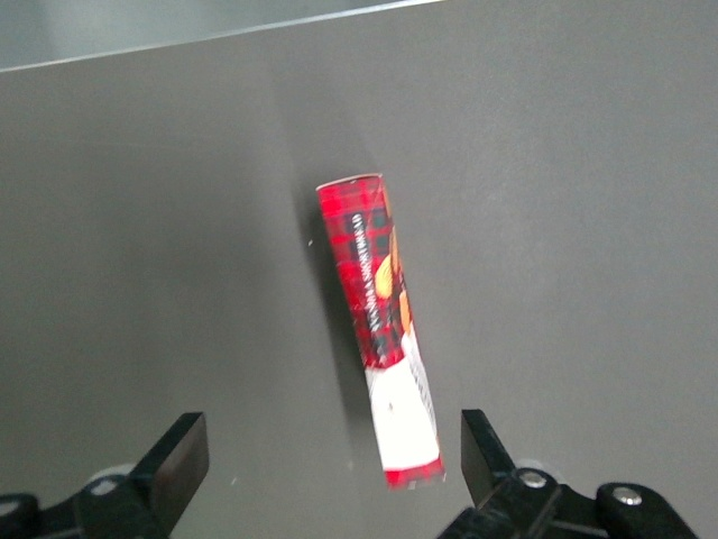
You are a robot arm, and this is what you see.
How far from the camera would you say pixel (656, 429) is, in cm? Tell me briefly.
Pixel (656, 429) is at a depth of 39.6cm.
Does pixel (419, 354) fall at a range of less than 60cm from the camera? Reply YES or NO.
YES
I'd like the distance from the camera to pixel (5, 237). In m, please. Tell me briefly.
From the lens, pixel (5, 237) is about 0.390m away.
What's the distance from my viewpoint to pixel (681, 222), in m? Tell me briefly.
Measured from the camera, pixel (681, 222) is 0.369m away.
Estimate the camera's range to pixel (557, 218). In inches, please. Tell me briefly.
Pixel (557, 218) lies at roughly 14.6in from the camera.
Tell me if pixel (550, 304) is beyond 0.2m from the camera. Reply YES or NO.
YES
